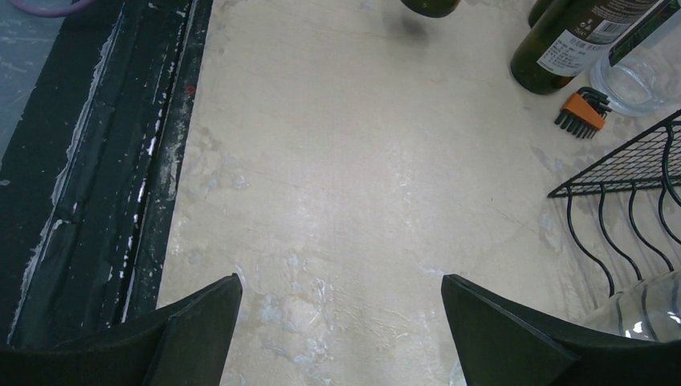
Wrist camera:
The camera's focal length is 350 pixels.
With the picture turned half a revolution, where would the gripper lie relative to the bottle at [580, 26], right or left? right
To put the bottle at [580, 26] dead centre, is aiming the camera a bit more to the left the correct fix? no
